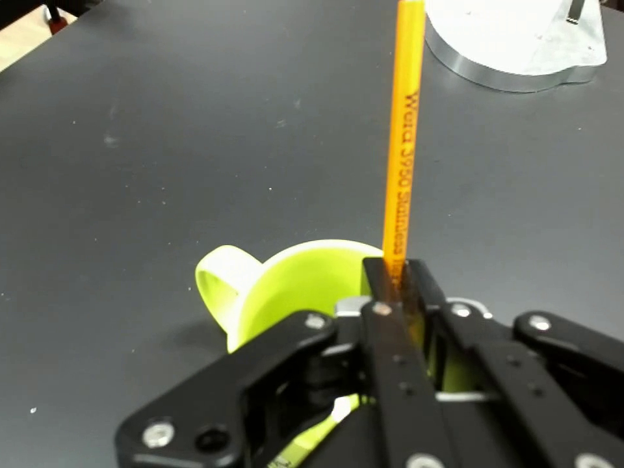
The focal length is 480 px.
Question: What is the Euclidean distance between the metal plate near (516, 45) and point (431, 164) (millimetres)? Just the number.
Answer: 165

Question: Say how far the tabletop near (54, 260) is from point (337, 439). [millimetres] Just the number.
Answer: 264

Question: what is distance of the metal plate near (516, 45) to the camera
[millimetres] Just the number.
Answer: 438

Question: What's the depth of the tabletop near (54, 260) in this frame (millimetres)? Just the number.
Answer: 293

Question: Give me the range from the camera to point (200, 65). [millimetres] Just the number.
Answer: 412

